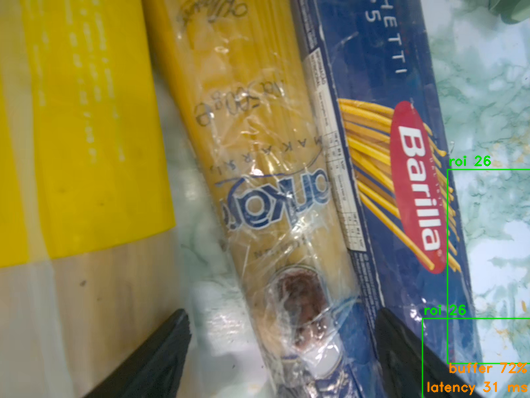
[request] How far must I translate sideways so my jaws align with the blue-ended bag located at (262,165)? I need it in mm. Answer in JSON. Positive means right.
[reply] {"right_mm": -7}
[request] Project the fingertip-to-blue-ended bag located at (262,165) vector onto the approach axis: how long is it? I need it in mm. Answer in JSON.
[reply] {"value_mm": 31}
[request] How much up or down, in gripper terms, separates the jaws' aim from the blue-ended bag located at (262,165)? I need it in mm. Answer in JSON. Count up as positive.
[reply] {"up_mm": 53}
